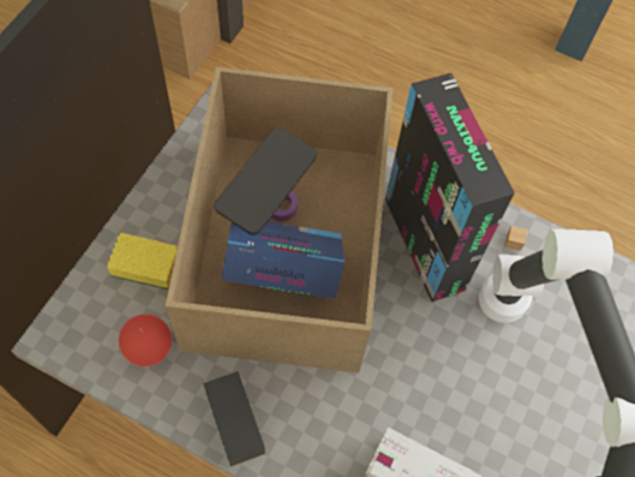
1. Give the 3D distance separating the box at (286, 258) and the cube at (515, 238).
Measured point to point, the box at (286, 258) and the cube at (515, 238) are 0.37 metres apart.
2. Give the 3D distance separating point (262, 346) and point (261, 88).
Measured point to point, point (262, 346) and point (261, 88) are 0.38 metres apart.
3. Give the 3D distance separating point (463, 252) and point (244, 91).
Measured point to point, point (463, 252) and point (244, 91) are 0.41 metres apart.
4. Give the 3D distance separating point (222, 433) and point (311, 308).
Measured point to point, point (222, 433) and point (311, 308) are 0.24 metres apart.
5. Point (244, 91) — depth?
Measured from the camera, point (244, 91) is 1.23 metres away.
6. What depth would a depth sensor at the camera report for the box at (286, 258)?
The box at (286, 258) is at a depth of 1.12 metres.
